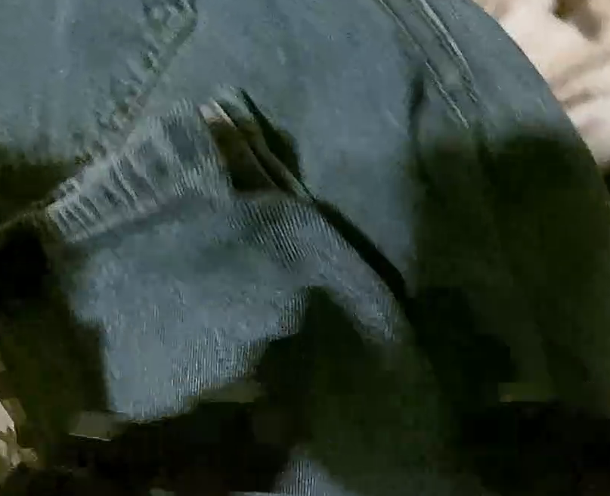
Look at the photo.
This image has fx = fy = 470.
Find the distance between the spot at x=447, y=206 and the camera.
0.126 metres.
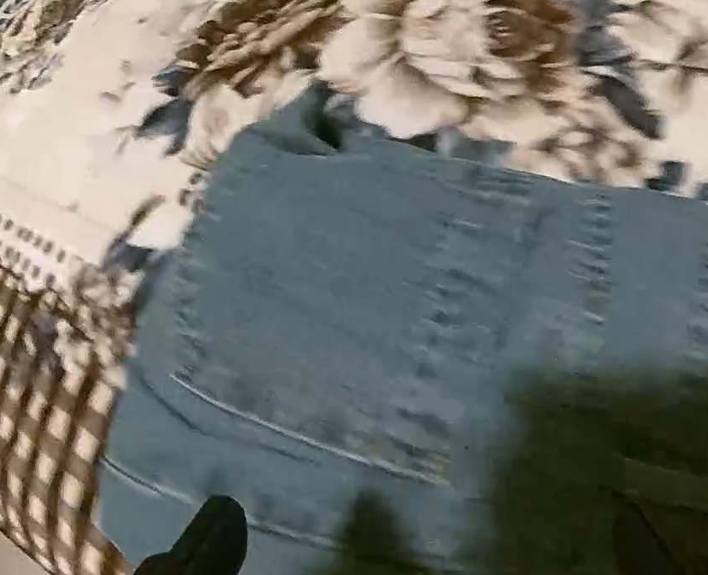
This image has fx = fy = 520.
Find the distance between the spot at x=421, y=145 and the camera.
0.290 metres.
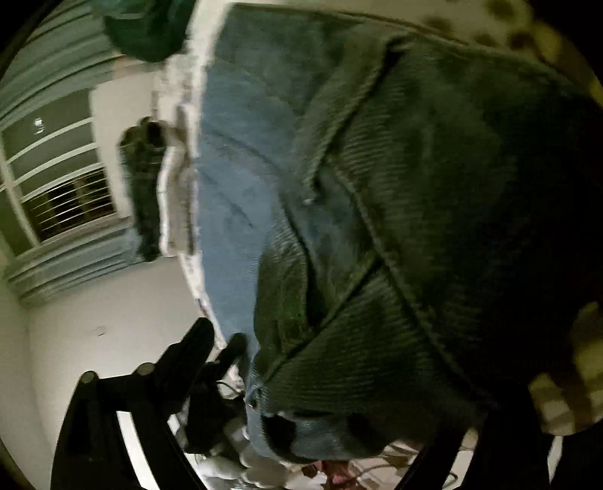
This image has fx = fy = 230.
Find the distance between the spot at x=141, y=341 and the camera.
1.702 metres.
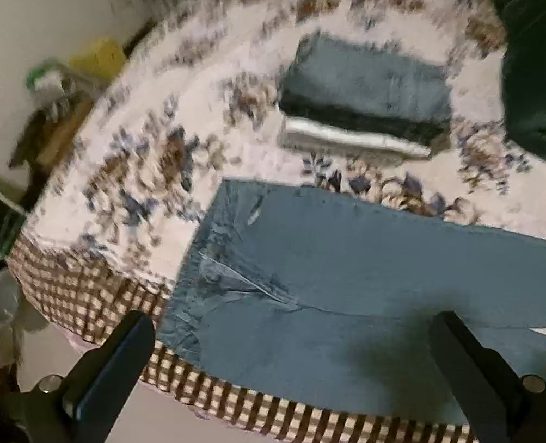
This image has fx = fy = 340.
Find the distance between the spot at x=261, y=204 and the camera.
0.670 metres.
